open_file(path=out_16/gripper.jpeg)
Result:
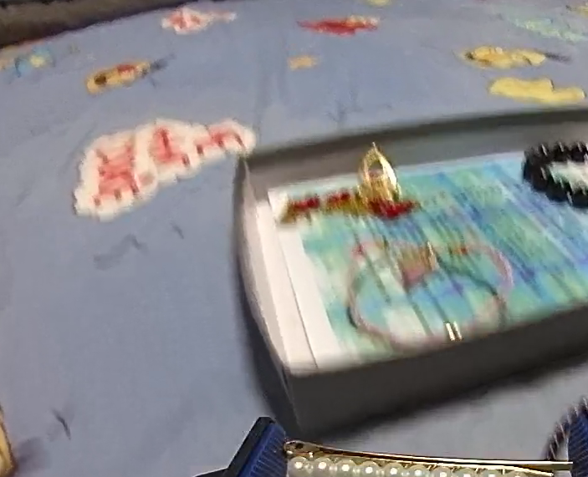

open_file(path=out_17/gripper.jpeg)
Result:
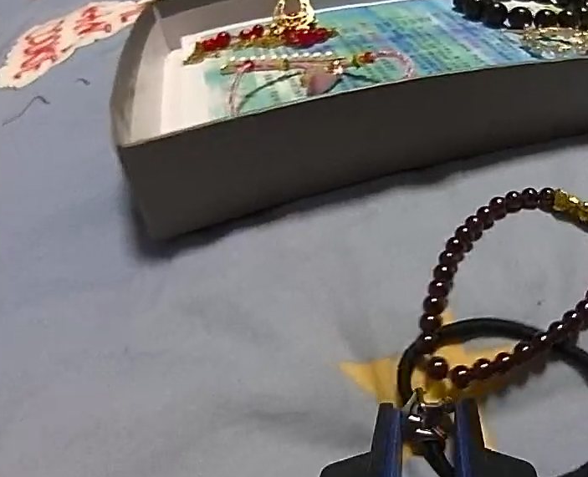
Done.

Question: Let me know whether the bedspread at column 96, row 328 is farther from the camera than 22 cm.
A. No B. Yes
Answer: A

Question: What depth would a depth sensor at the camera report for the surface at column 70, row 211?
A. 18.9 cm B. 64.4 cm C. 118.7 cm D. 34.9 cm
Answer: A

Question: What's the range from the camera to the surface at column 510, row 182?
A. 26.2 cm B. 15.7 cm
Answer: B

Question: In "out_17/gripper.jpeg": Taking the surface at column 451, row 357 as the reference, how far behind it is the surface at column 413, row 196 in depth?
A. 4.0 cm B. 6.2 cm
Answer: A

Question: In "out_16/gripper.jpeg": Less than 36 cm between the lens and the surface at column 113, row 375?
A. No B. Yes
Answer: B

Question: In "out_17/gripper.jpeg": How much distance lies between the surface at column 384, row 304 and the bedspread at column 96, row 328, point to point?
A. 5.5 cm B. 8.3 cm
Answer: B

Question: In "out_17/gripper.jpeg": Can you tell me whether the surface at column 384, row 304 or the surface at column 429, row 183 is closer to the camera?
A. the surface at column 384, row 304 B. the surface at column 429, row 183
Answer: A

